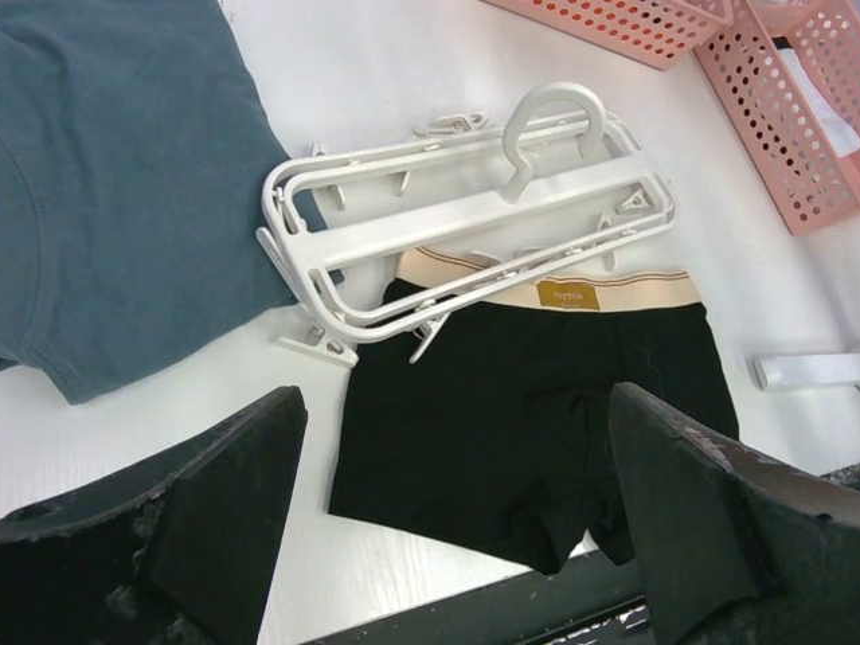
Of left or right, which half of the picture contains the blue-grey cloth at 83,147? left
Is a small leftward camera yaw a good way to centre the blue-grey cloth at 83,147? yes
